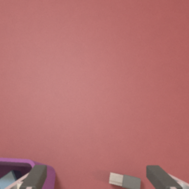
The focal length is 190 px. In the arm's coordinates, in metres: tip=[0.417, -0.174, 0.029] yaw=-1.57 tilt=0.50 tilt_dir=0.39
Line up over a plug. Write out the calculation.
Plug: at (125, 181)
Going straight down, the gripper lands at: (109, 178)
Error right in the image ~ 0.019 m
Error up in the image ~ -0.004 m
Image right, in the arm's axes = (cos(yaw), sin(yaw)) = (cos(-1.57), sin(-1.57)) = (0.001, -1.000)
Image up, in the arm's axes = (-sin(yaw), cos(yaw)) = (1.000, 0.001)
Move = error right * image right + error up * image up = 0.019 * (0.001, -1.000) + (-0.004) * (1.000, 0.001) = (-0.004, -0.019) m
Goal = tip + move = (0.417, -0.174) + (-0.004, -0.019) = (0.413, -0.193) m
Length of the move = sqrt((-0.004)**2 + (-0.019)**2) = 0.019 m
Lined up already (within 0.02 m)? 0.019 < 0.02, so yes
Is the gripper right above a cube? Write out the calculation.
Cube: at (9, 178)
Going straight down, the gripper lands at: (109, 178)
Error right in the image ~ -0.116 m
Error up in the image ~ 0.000 m
Image right, in the arm's axes = (cos(yaw), sin(yaw)) = (cos(-1.57), sin(-1.57)) = (0.001, -1.000)
Image up, in the arm's axes = (-sin(yaw), cos(yaw)) = (1.000, 0.001)
Move = error right * image right + error up * image up = -0.116 * (0.001, -1.000) + 0.000 * (1.000, 0.001) = (0.000, 0.116) m
Goal = tip + move = (0.417, -0.174) + (0.000, 0.116) = (0.417, -0.058) m
Length of the move = sqrt(0.000**2 + 0.116**2) = 0.116 m
Lined up (within 0.02 m)? 0.116 >= 0.02, so no
